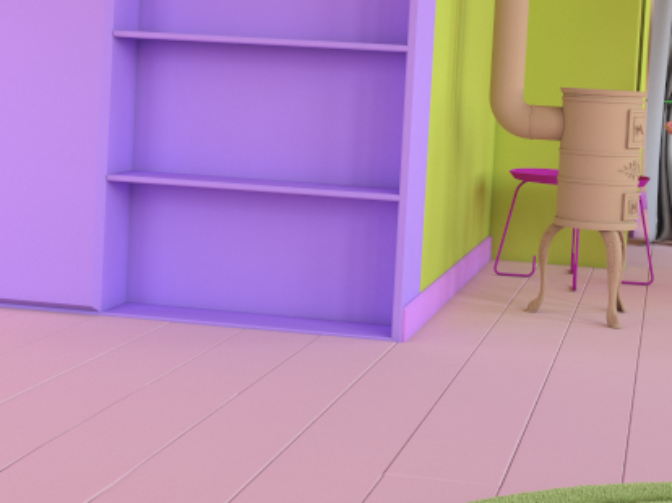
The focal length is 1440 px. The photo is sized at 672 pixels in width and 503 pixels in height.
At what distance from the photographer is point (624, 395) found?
3.98m

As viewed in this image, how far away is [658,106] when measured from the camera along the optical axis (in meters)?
7.59

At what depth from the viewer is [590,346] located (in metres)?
4.66

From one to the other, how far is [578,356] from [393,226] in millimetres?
752

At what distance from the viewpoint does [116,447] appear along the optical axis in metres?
3.23

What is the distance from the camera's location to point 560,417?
3.68 meters

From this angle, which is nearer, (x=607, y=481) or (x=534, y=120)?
(x=607, y=481)

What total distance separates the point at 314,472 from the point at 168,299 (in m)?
1.98

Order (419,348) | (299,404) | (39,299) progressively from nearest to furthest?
(299,404) < (419,348) < (39,299)

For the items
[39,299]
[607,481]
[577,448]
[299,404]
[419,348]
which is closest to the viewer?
[607,481]

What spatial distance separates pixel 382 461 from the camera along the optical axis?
10.5 feet

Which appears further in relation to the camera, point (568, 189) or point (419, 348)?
point (568, 189)

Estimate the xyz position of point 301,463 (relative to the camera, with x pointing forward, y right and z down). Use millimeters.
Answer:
(3170, -74, 456)

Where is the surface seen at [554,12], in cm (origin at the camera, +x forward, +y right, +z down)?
(649, 100, -109)

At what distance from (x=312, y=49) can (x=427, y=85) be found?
1.33ft

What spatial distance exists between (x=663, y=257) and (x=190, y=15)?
3.18 m

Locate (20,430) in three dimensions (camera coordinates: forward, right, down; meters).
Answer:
(3.34, -0.71, 0.40)

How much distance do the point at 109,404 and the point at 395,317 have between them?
4.02 feet

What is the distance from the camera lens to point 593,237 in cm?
657

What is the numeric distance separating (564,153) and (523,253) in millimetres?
1586

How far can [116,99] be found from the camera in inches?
188

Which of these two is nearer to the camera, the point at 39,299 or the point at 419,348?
the point at 419,348

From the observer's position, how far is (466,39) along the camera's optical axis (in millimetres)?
5503
